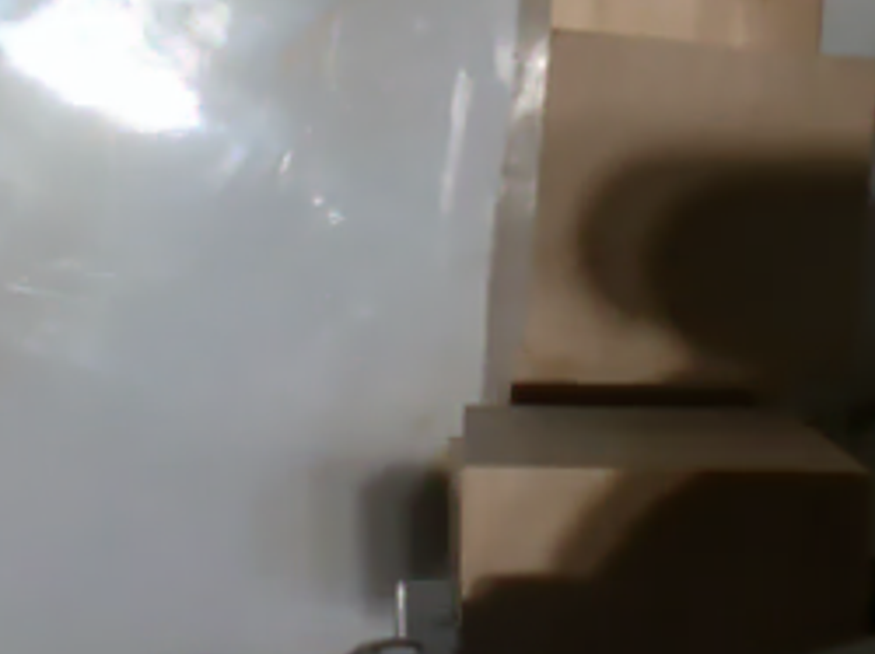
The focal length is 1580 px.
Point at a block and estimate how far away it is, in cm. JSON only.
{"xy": [659, 526], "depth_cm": 17.4}
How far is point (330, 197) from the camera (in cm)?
32.9
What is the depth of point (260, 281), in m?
0.33
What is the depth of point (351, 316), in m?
0.33
